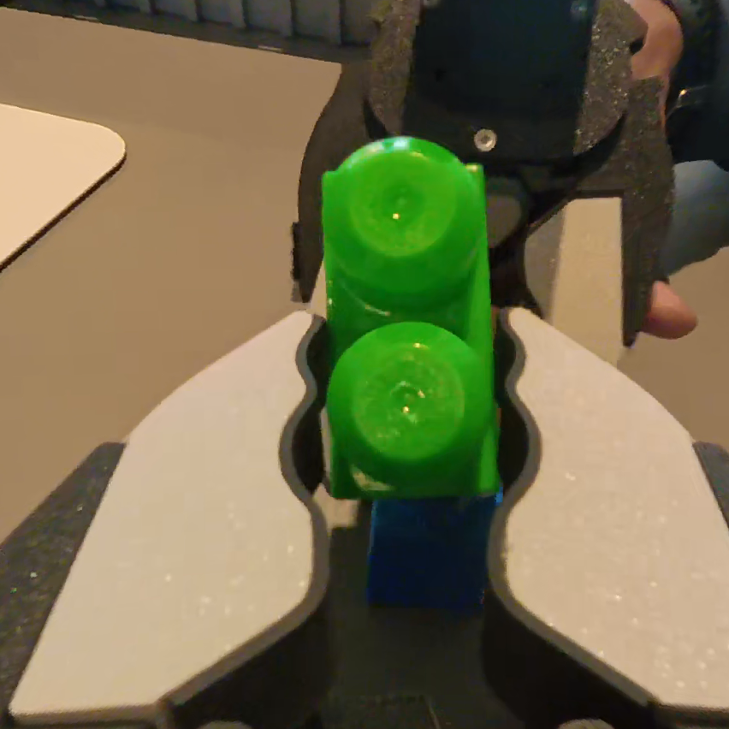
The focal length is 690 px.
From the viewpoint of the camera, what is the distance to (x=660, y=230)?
18.1 cm

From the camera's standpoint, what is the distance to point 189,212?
315mm

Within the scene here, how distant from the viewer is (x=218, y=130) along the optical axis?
36.8 cm

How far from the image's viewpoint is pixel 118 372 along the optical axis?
0.802 feet

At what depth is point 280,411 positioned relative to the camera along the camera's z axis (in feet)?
0.325

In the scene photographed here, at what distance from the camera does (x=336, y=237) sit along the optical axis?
4.45 inches

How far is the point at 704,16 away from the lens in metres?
0.268

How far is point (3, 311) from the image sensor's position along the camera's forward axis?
10.42 inches

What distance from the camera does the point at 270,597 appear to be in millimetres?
72
